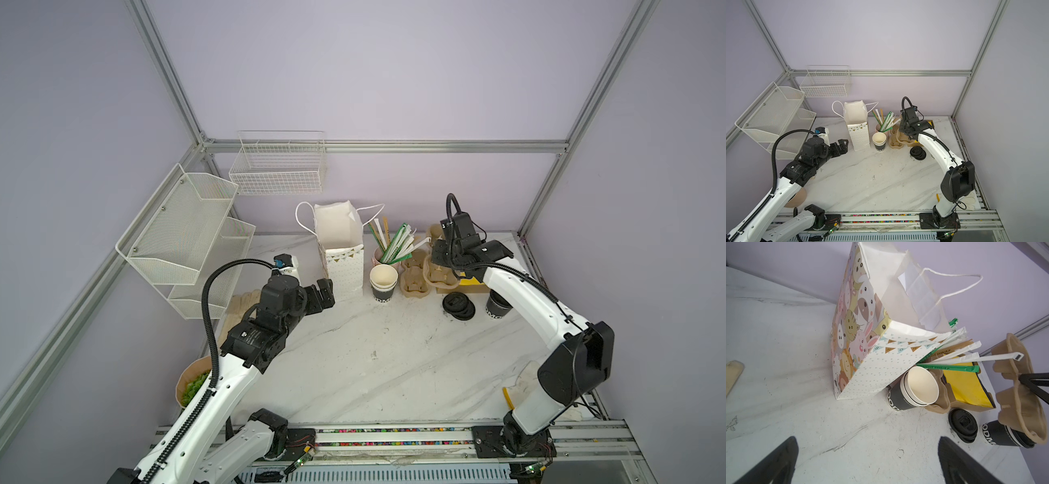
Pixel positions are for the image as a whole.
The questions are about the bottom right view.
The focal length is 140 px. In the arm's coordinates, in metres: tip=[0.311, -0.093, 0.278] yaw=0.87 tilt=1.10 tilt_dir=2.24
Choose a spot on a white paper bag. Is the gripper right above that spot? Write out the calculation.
White paper bag: at (879, 359)
Going straight down, the gripper lands at: (821, 460)
Error right in the image ≈ 0.045 m
Error up in the image ≈ 0.125 m
Image right, in the arm's axes = (cos(yaw), sin(yaw)) = (cos(0.87), sin(0.87)) = (0.645, 0.764)
Image up, in the arm's axes = (-sin(yaw), cos(yaw)) = (-0.764, 0.645)
Move = error right × image right + error up × image up = 0.045 × (0.645, 0.764) + 0.125 × (-0.764, 0.645) = (-0.066, 0.115) m
New position = tip + move = (0.311, -0.093) + (-0.066, 0.115) = (0.245, 0.022) m
Length of the move = √((-0.066)² + 0.115²) = 0.133 m
Lined up (within 0.02 m)? 0.133 ≥ 0.02, so no
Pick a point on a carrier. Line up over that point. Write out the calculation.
Carrier: at (1020, 402)
Going straight down, the gripper lands at: (821, 460)
Error right in the image ≈ 0.327 m
Error up in the image ≈ 0.084 m
Image right, in the arm's axes = (cos(yaw), sin(yaw)) = (cos(0.87), sin(0.87)) = (0.645, 0.764)
Image up, in the arm's axes = (-sin(yaw), cos(yaw)) = (-0.764, 0.645)
Move = error right × image right + error up × image up = 0.327 × (0.645, 0.764) + 0.084 × (-0.764, 0.645) = (0.147, 0.304) m
New position = tip + move = (0.311, -0.093) + (0.147, 0.304) = (0.458, 0.211) m
Length of the move = √(0.147² + 0.304²) = 0.338 m
Already lined up (within 0.02 m)? 0.338 ≥ 0.02, so no
